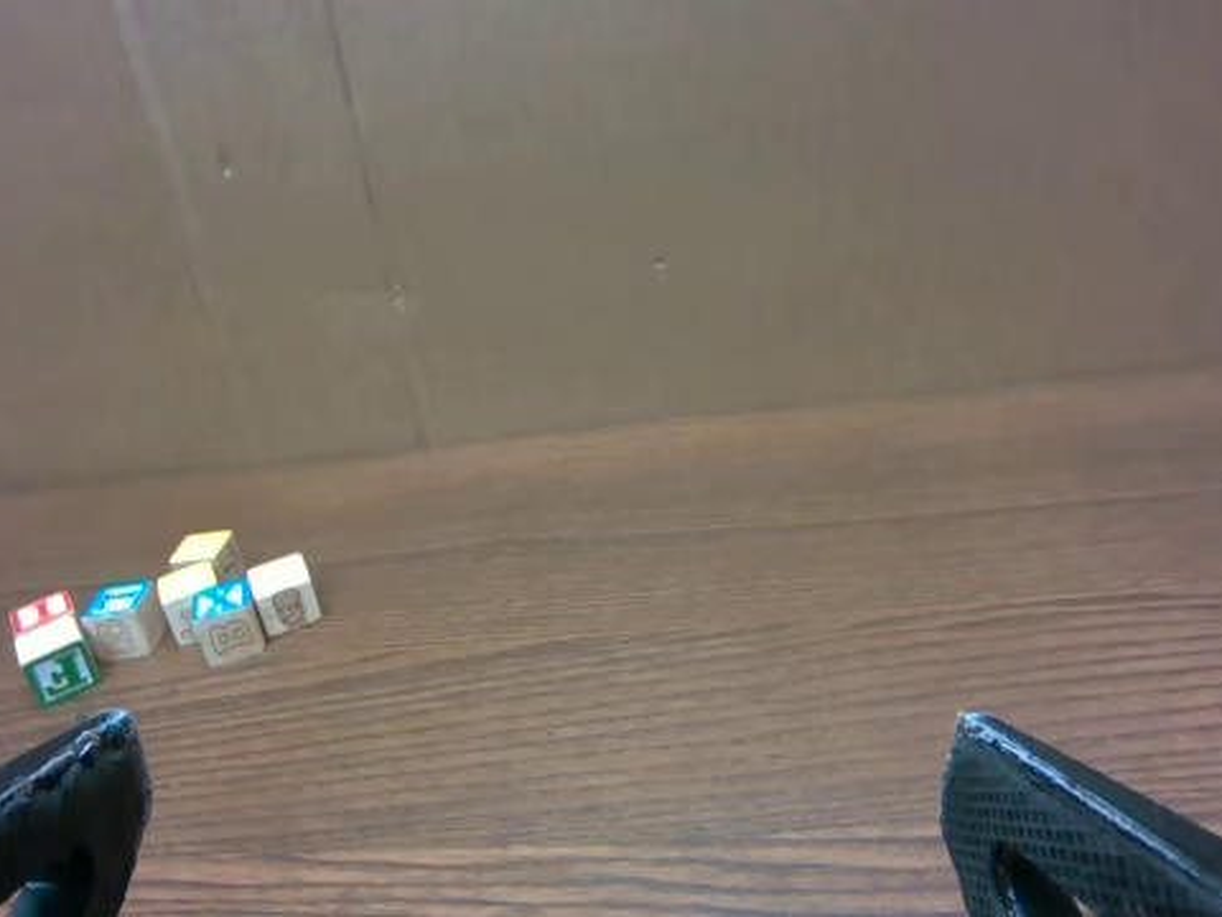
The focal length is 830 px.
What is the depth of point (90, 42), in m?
0.54
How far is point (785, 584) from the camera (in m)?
0.43
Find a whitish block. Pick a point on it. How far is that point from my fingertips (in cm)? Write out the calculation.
Where the fingertips would meet: pixel (538, 758), depth ≈ 9.5 cm
Whitish block: pixel (126, 610), depth ≈ 44.0 cm
Forward = object depth − fingertip depth = 44.0 − 9.5 = 34.5 cm
Right of the fingertips ≈ -22.2 cm
Down from the fingertips ≈ 4.8 cm
Straight-line distance = √(forward² + right² + down²) = √(34.5² + (-22.2)² + 4.8²) = 41.3 cm
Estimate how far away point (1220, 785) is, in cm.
28.3
